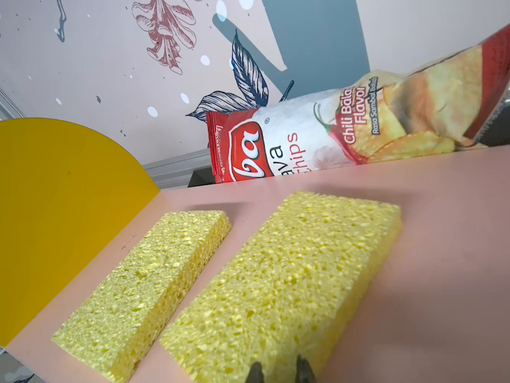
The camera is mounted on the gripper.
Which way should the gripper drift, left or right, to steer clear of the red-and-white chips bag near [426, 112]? left
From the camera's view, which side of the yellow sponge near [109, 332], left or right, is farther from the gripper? left
